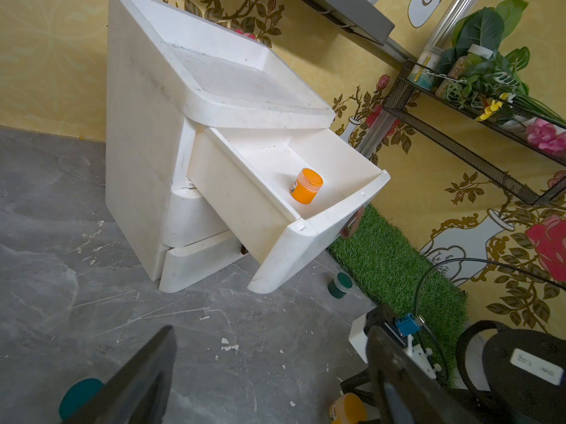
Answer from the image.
Getting the fingertips onto the blue can located at x=80, y=395 requires moving sixteen centimetres to the left, fourteen centimetres down and five centimetres forward.
Along the gripper's pointing direction, the dark green can located at x=339, y=285 lies ahead of the fingertips by twenty-six centimetres.
I need to move sideways to line up with the dark green can located at x=339, y=285, and the move is thirteen centimetres to the right.
